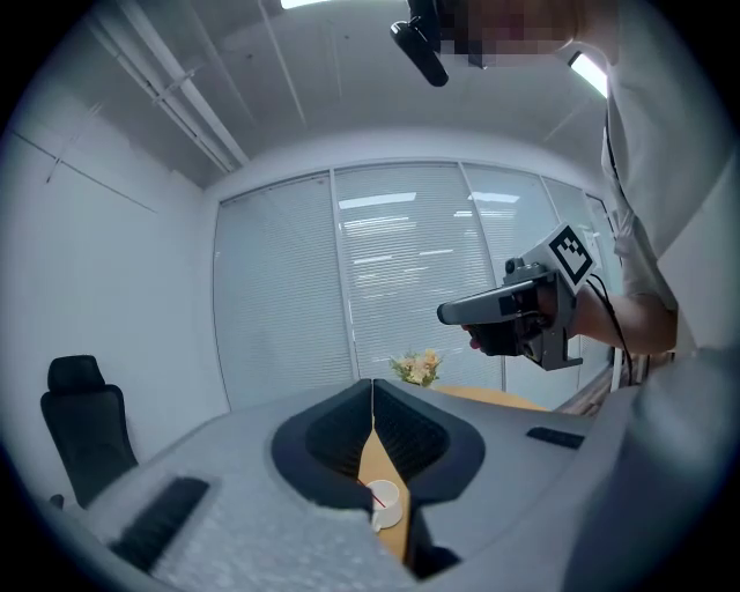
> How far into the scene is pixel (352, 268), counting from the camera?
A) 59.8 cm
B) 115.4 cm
B) 115.4 cm
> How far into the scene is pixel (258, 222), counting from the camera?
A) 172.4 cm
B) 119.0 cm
B) 119.0 cm
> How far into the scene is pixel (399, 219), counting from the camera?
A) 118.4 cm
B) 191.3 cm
A) 118.4 cm
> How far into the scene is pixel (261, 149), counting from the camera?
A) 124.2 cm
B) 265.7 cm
A) 124.2 cm
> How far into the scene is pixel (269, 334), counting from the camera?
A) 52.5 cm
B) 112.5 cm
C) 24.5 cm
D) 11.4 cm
B) 112.5 cm
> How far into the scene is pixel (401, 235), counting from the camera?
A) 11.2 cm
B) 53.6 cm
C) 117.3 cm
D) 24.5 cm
C) 117.3 cm
